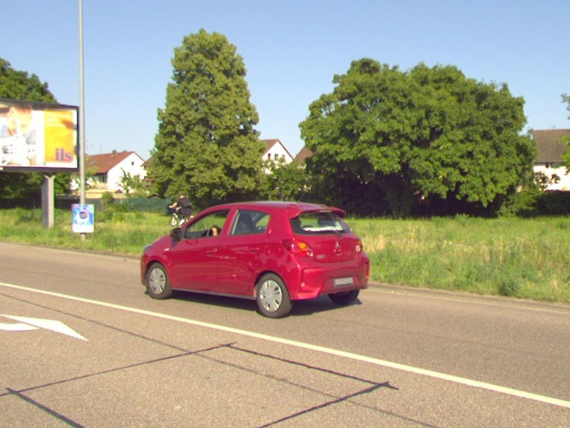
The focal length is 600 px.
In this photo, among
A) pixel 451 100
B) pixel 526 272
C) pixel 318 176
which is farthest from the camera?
pixel 318 176

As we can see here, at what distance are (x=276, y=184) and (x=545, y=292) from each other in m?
45.0

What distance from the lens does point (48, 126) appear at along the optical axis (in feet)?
86.0

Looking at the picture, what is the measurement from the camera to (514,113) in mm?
35987

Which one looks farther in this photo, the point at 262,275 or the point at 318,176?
the point at 318,176

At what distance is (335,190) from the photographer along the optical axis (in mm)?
50253

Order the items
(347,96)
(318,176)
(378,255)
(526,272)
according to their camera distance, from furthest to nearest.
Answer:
(318,176), (347,96), (526,272), (378,255)

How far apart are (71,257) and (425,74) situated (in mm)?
26995

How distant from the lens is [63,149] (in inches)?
1049

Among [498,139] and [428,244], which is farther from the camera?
[498,139]

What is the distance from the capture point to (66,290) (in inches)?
422

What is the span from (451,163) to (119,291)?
28.1 m

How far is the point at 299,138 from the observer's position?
4027 centimetres

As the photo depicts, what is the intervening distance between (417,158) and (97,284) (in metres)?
26.6

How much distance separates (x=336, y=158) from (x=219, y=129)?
13.1 meters

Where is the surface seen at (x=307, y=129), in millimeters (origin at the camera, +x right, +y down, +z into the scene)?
(1596, -5542, 40496)

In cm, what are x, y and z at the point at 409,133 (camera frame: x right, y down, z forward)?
(710, -445, 3376)

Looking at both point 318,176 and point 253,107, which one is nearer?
point 318,176

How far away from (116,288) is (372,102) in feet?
91.7

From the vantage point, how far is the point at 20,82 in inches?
2378

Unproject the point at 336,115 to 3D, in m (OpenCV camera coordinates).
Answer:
(3.40, -6.25, 39.28)

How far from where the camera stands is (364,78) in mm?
37740

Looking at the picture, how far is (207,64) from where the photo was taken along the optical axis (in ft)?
157
